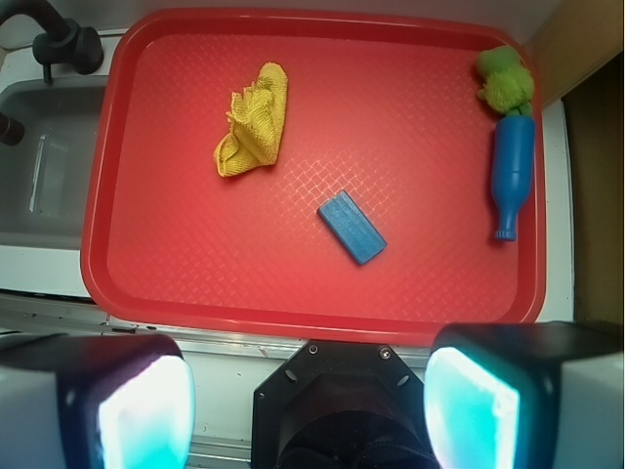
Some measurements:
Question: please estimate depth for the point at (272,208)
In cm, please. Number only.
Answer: 29.5

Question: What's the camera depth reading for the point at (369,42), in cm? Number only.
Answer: 30.7

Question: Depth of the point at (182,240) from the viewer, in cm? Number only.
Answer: 29.5

